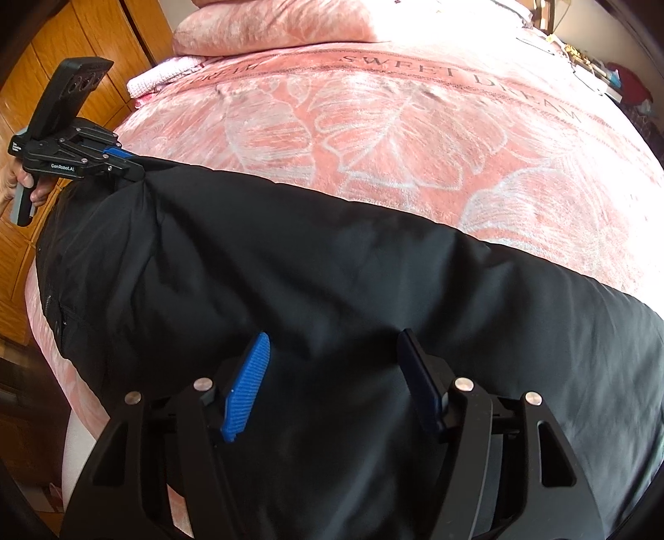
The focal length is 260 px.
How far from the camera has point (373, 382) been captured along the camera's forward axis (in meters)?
0.105

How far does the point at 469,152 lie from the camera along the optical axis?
0.598 ft

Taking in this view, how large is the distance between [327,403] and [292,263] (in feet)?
0.228

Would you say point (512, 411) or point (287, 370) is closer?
point (512, 411)

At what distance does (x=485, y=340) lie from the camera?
10.0 cm

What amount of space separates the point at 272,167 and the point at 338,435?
0.655 ft

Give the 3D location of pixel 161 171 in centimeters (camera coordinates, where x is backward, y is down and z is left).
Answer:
(-17.4, -8.9, 15.2)

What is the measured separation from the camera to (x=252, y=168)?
0.673 ft

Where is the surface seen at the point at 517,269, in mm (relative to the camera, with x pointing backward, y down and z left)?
(-108, -1, -96)

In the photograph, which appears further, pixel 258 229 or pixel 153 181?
pixel 153 181

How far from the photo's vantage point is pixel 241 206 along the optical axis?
0.144m

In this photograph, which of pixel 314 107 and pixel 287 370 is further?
pixel 314 107

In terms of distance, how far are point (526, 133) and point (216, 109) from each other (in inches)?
16.02

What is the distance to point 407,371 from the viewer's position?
9.5cm

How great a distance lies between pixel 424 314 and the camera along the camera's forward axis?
0.376 ft

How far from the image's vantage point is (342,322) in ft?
0.387

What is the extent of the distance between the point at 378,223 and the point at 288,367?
0.086 m
